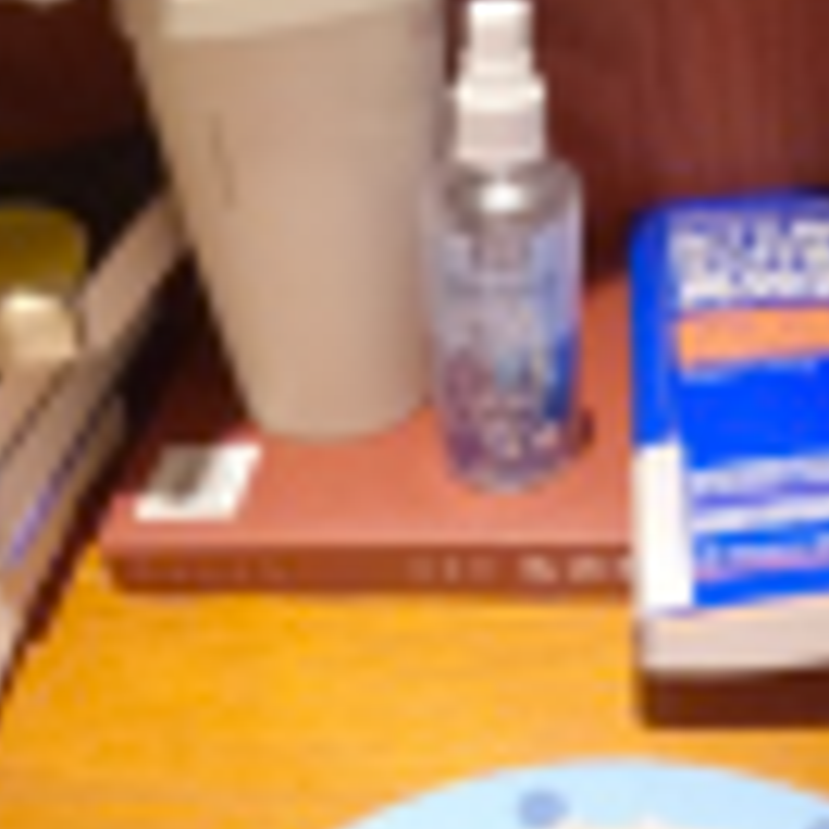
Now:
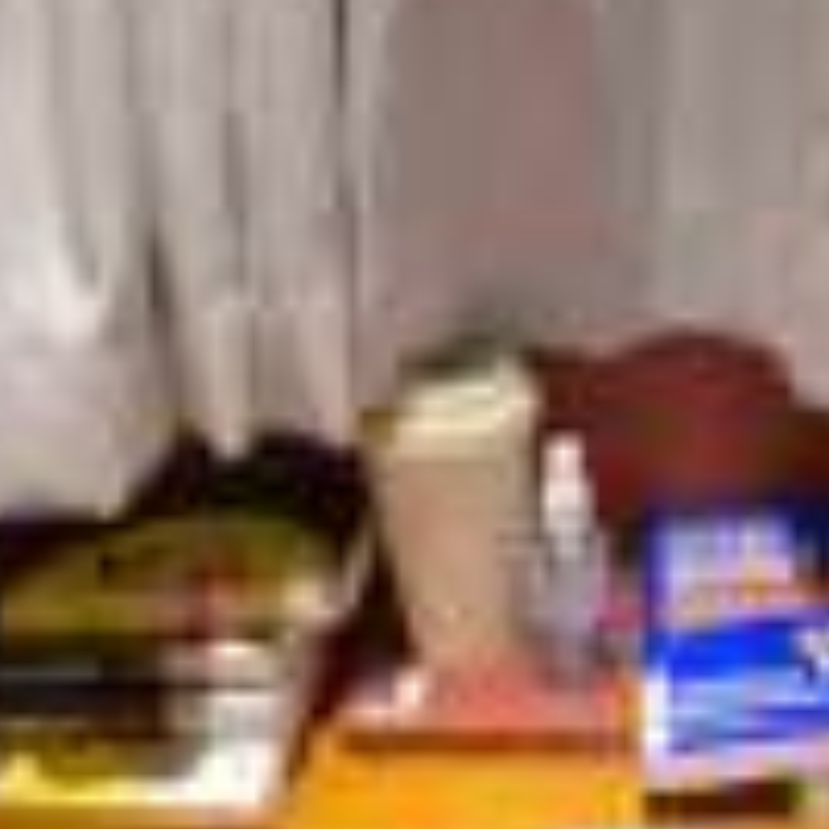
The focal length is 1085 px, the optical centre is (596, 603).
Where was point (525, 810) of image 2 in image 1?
[419, 700]
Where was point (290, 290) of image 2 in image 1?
out of view
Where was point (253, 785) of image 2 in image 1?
out of view
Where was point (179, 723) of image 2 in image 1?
out of view
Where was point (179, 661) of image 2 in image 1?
out of view
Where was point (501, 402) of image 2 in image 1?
out of view
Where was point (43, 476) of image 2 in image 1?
out of view
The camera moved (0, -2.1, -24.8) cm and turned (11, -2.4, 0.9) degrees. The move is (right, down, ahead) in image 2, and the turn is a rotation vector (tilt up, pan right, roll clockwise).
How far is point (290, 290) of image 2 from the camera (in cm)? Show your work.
Same point in image 1: out of view, so can't triangulate
Estimated depth ≈ 41.0 cm
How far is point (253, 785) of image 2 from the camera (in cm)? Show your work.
Same point in image 1: out of view, so can't triangulate
Estimated depth ≈ 50.6 cm
